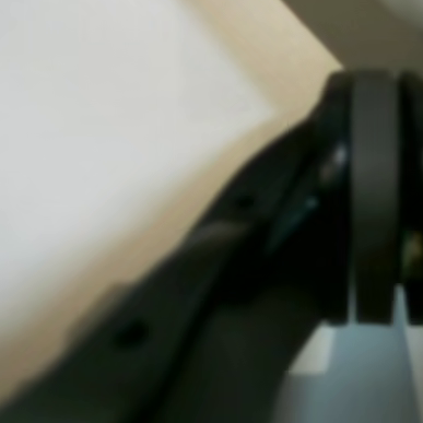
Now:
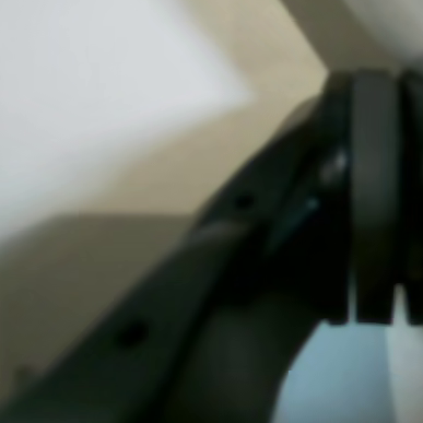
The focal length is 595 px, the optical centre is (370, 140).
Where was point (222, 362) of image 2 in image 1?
on the gripper
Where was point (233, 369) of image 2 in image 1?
on the gripper
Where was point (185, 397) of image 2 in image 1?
on the gripper
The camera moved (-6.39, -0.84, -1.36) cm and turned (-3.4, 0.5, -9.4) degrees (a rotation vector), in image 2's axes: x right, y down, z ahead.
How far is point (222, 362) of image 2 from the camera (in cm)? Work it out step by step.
Match in image 1: it moves with the camera, so can't triangulate
Depth ≈ 7.2 cm
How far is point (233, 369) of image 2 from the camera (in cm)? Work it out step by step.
Match in image 1: it moves with the camera, so can't triangulate
Depth ≈ 7.5 cm
